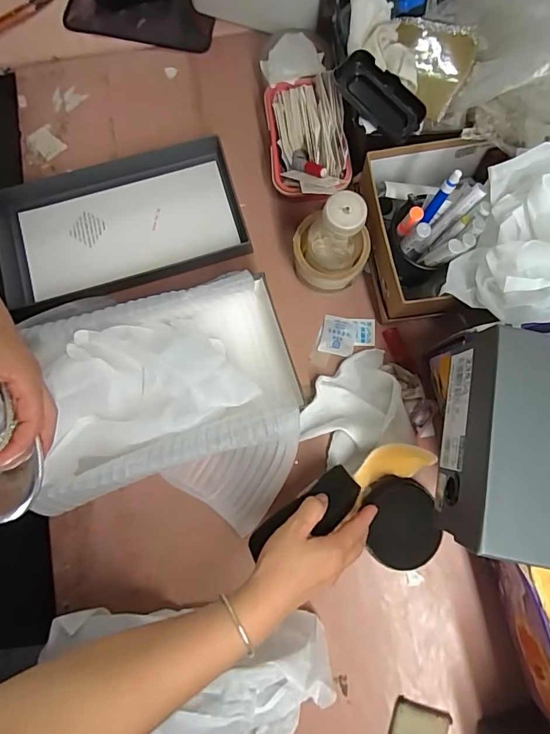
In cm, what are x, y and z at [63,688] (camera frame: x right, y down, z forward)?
(-14.3, 21.7, 35.5)

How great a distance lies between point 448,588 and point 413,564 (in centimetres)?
6.5

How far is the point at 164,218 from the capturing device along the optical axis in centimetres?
58.5

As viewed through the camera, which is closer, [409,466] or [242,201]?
[409,466]

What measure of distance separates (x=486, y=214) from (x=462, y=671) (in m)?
0.51

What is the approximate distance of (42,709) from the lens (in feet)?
1.12

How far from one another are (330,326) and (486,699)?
1.483 feet

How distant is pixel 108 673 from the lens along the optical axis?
36.4cm

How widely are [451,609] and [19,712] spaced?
42.1cm

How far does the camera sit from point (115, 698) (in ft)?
1.17

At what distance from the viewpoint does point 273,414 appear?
1.538ft

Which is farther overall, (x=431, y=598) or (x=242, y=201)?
(x=242, y=201)

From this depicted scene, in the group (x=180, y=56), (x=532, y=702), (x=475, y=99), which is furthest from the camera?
(x=180, y=56)

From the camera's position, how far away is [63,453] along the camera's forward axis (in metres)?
0.51

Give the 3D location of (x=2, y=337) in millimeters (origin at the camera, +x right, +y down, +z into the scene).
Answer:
(-215, -30, 373)

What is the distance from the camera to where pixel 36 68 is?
0.61 m

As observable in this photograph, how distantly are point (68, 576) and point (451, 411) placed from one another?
0.47 meters

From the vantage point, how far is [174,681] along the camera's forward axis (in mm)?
367

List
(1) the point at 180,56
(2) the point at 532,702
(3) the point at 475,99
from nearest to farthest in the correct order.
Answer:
1. (3) the point at 475,99
2. (2) the point at 532,702
3. (1) the point at 180,56

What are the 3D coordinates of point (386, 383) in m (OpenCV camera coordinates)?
(0.139, 0.013, 0.529)

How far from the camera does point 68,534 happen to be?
56.7cm

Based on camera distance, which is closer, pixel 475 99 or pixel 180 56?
pixel 475 99

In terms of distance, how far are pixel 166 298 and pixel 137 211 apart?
0.18 metres
